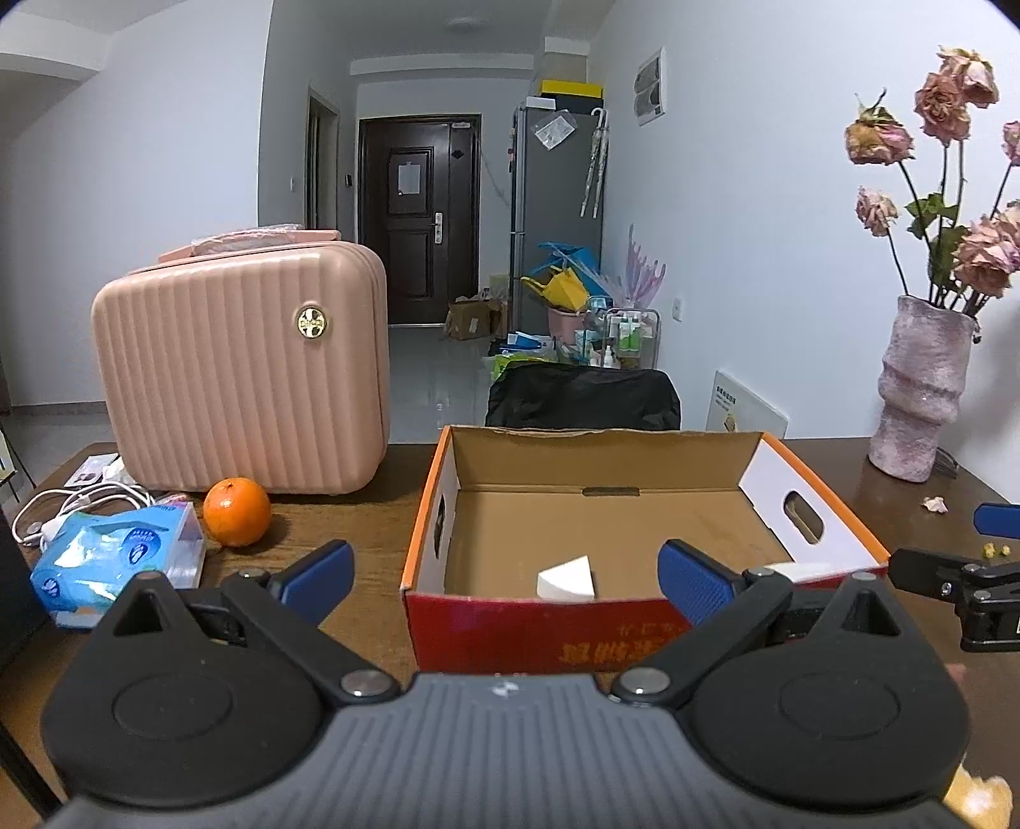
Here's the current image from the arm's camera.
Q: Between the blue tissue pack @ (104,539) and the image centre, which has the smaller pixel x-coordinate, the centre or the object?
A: the object
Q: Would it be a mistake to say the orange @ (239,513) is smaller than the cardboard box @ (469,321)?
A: no
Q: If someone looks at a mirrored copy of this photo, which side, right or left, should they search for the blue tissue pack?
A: right
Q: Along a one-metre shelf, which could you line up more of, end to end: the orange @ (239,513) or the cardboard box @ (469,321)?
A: the orange
